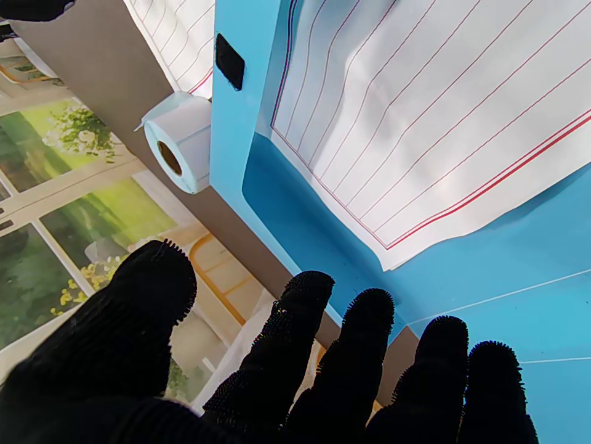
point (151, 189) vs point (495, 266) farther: Point (151, 189)
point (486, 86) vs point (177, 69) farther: Point (177, 69)
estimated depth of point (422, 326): 30.9 centimeters
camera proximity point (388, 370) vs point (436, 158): Point (436, 158)
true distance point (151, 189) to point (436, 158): 57.8 centimeters
